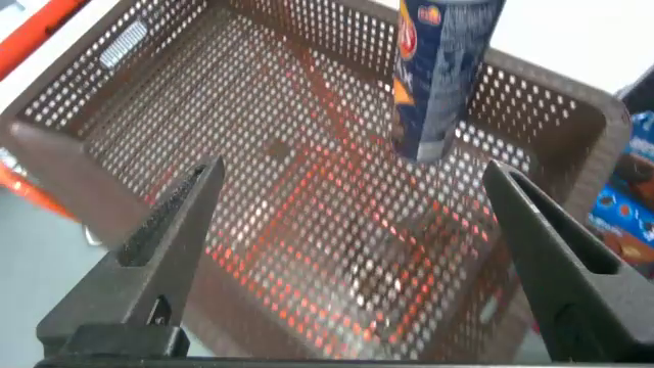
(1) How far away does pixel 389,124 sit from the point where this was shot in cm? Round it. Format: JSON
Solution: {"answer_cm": 38}
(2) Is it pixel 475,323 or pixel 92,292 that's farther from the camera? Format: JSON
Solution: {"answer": "pixel 475,323"}
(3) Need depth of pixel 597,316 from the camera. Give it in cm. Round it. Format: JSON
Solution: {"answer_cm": 7}
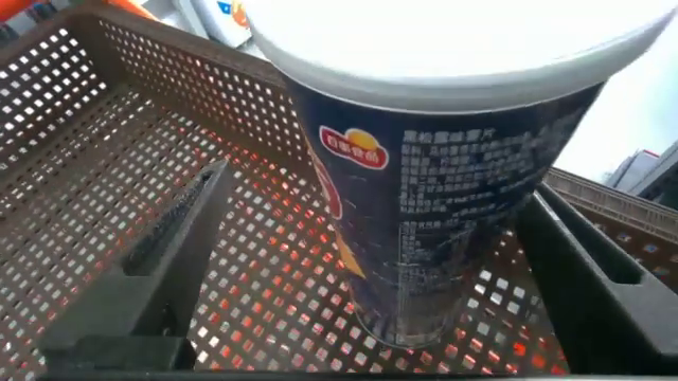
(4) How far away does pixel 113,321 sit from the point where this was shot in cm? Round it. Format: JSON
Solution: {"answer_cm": 7}
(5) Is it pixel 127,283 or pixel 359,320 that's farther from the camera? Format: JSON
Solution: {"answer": "pixel 359,320"}
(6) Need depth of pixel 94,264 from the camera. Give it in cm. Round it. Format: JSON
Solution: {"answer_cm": 27}
